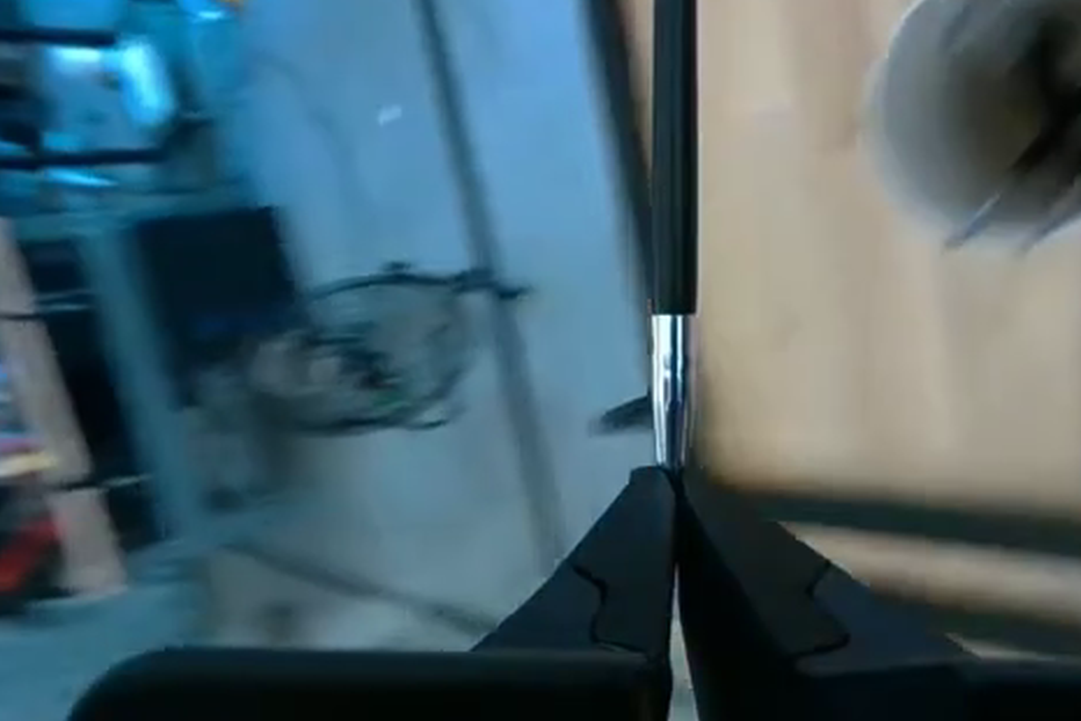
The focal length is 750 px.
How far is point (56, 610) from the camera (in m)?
2.61
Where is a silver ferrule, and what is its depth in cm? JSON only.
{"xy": [671, 328], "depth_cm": 10.1}
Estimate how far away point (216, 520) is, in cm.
279.6
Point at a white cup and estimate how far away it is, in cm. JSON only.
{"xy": [954, 119], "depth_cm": 25.3}
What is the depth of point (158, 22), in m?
2.85
